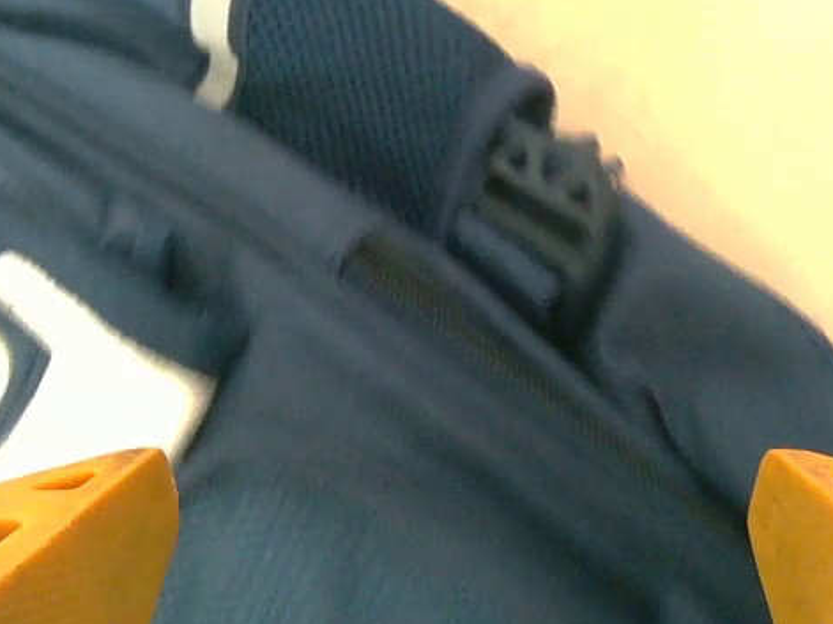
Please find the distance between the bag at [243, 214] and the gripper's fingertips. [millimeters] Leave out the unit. 80
